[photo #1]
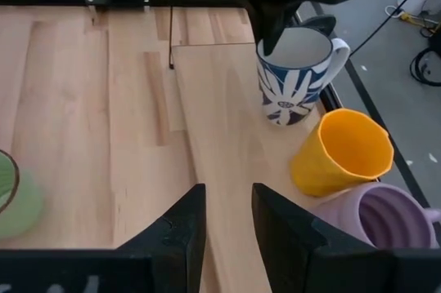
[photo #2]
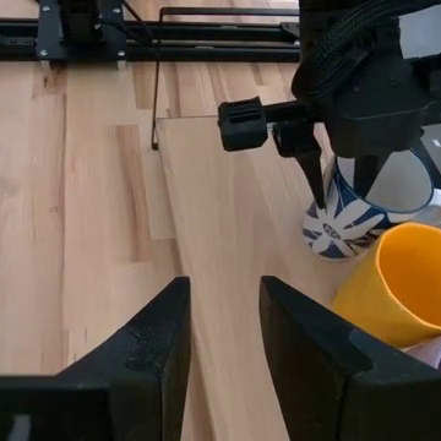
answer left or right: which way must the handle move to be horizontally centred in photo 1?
left
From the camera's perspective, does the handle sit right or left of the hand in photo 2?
right
